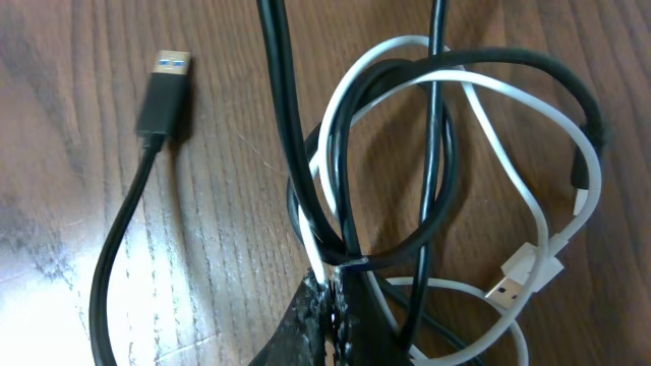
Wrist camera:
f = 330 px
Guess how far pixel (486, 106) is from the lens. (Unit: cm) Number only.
13.8
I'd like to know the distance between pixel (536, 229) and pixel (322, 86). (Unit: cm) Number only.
10.4
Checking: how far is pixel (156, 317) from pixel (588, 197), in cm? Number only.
17.3
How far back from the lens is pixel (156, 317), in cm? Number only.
12.8
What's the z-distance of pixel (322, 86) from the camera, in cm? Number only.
14.0
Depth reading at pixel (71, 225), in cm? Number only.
13.4
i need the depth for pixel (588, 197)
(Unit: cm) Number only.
12.4
